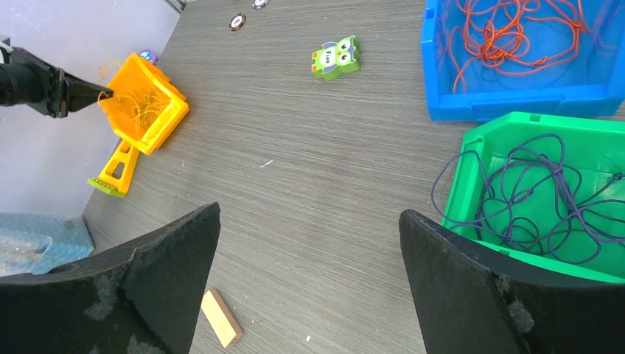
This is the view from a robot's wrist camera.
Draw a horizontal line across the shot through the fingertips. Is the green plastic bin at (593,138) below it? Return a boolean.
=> False.
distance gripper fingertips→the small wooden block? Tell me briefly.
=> 32.1 cm in a straight line.
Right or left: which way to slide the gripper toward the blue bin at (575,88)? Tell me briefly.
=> My answer: right.
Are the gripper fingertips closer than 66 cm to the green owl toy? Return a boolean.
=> true
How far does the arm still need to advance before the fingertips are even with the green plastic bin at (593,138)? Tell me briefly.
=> Roughly 9.4 cm.
